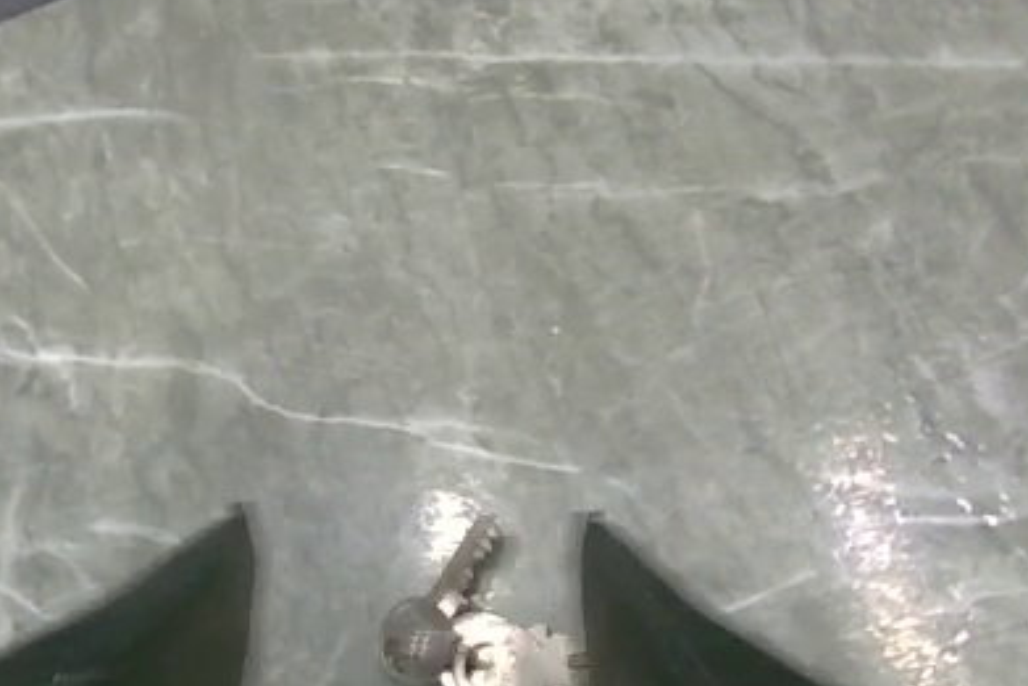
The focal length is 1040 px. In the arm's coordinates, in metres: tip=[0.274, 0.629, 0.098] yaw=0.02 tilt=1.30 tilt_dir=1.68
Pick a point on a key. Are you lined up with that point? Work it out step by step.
Key: pixel (511, 668)
Spot straight below the gripper: (543, 642)
Gap right in the picture ≈ -0.006 m
Gap up in the picture ≈ -0.005 m
Picture right, in the arm's axes = (cos(yaw), sin(yaw)) = (cos(0.02), sin(0.02)) = (1.000, 0.020)
Picture up, in the arm's axes = (-sin(yaw), cos(yaw)) = (-0.020, 1.000)
Move = gap right × picture right + gap up × picture up = -0.006 × (1.000, 0.020) + (-0.005) × (-0.020, 1.000) = (-0.006, -0.005) m
Target = tip + move = (0.274, 0.629) + (-0.006, -0.005) = (0.268, 0.624) m
Distance to move = √((-0.006)² + (-0.005)²) = 0.008 m
Lined up (within 0.02 m)? 0.008 < 0.02, so yes
